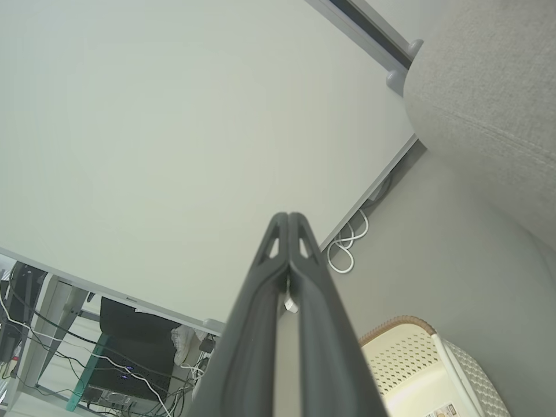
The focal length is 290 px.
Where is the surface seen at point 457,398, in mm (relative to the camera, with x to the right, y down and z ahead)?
(290, 308, 434)

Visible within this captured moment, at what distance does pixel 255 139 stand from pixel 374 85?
31.9cm

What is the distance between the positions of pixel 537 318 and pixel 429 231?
27.6 centimetres

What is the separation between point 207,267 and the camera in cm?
89.6

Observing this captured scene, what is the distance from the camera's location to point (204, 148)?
0.713 m

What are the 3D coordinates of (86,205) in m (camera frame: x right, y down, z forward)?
(-0.507, -0.009, 0.763)

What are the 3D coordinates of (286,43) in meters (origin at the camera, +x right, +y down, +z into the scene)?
(0.019, -0.362, 0.611)

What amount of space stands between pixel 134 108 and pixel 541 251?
2.780 feet

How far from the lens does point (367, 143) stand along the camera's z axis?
73.7cm

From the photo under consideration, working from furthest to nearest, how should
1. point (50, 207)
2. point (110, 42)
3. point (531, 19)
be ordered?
point (50, 207) > point (110, 42) > point (531, 19)

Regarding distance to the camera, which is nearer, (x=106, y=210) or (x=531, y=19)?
(x=531, y=19)

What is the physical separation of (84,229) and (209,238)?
337 mm

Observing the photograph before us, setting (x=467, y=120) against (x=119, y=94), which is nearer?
(x=467, y=120)

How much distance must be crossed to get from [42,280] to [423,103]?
1159 mm

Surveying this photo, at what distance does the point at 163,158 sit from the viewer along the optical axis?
71.7cm

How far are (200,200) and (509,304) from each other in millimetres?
709

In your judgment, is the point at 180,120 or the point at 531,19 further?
the point at 180,120

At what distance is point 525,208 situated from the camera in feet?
0.755

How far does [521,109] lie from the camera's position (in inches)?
7.86

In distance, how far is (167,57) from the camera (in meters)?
0.608

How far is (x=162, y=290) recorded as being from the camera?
929 millimetres

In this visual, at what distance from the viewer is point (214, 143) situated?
2.325 ft

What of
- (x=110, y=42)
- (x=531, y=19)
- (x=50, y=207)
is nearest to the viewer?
(x=531, y=19)
